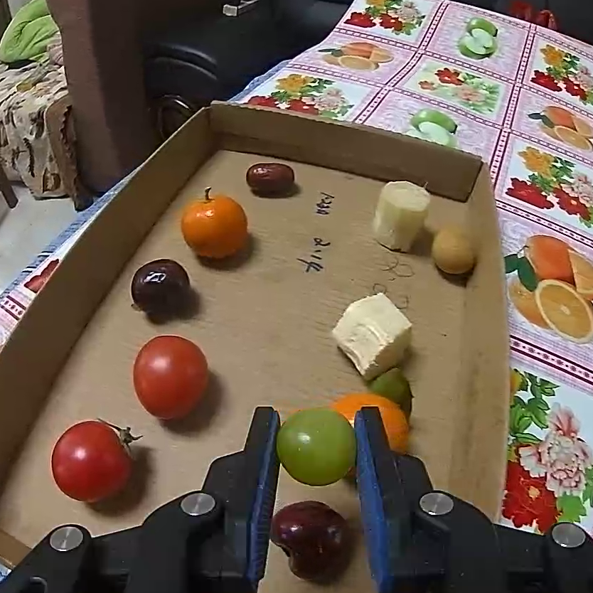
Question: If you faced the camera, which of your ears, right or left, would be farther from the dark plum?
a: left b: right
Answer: a

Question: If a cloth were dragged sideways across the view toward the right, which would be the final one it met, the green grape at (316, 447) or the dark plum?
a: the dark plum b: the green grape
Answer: b

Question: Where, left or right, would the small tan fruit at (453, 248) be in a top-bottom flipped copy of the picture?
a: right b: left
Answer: a

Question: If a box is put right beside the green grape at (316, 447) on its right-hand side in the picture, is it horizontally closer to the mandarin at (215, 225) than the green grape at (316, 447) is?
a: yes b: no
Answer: b

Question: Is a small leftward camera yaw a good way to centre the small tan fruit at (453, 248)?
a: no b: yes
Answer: a

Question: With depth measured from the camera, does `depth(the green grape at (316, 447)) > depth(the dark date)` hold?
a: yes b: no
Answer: b

